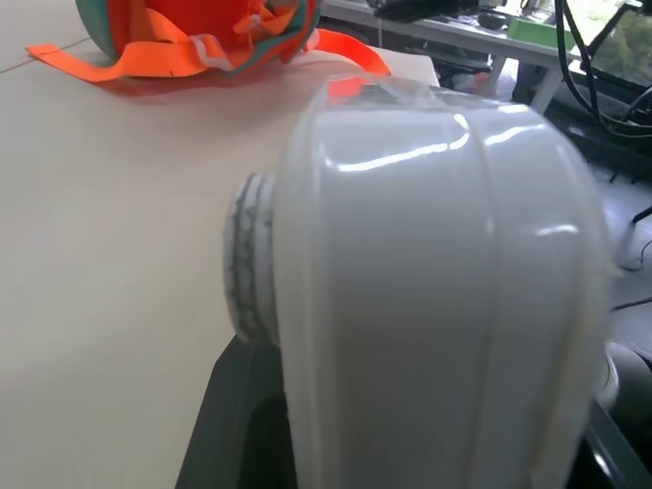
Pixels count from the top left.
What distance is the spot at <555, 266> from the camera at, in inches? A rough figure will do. 2
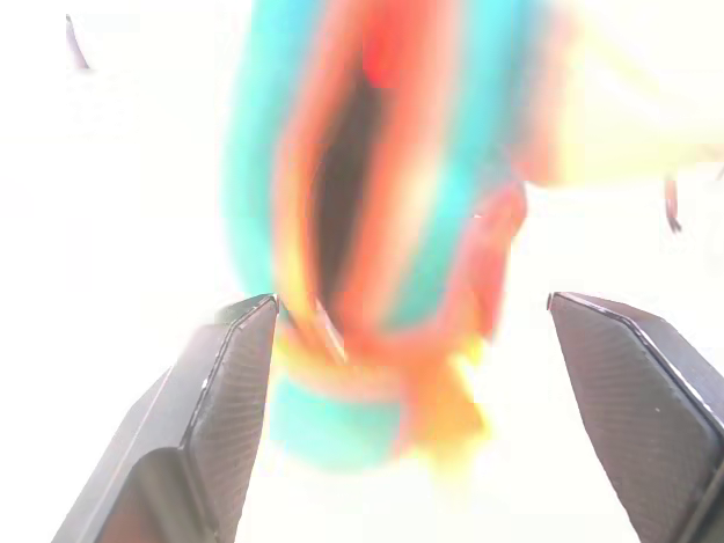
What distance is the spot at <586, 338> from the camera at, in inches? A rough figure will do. 4
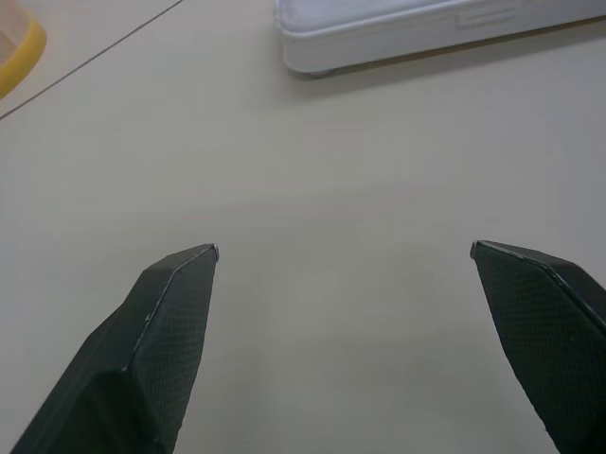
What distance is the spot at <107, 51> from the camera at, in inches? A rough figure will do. 11
